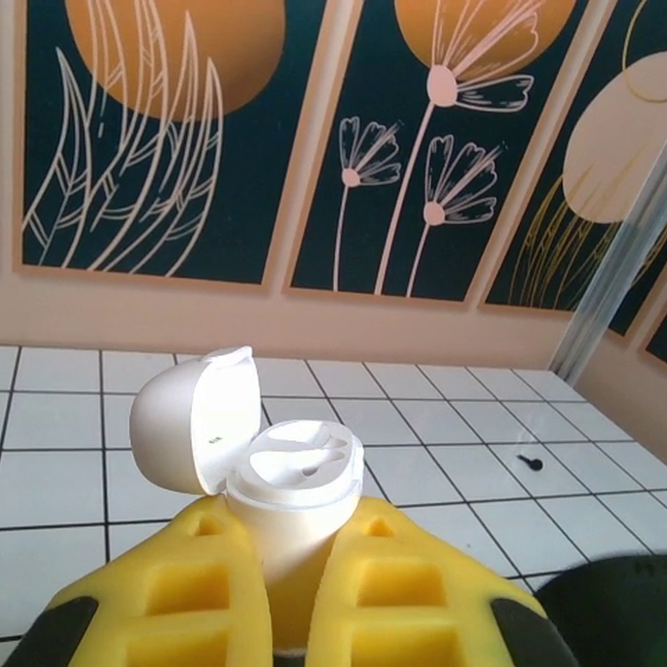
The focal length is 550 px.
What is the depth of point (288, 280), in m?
0.777
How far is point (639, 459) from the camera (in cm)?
80.3
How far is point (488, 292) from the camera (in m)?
0.900
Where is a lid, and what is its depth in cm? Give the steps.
Position in the image: (195, 423)
Endpoints: (187, 361), (206, 494)
Apparent span = √((206 − 187)² + (494 − 361)²) = 134 px
Real span ≈ 2.1 cm
Depth = focal length × real span / apparent span = 550 × 2.1 / 134 = 8.6 cm
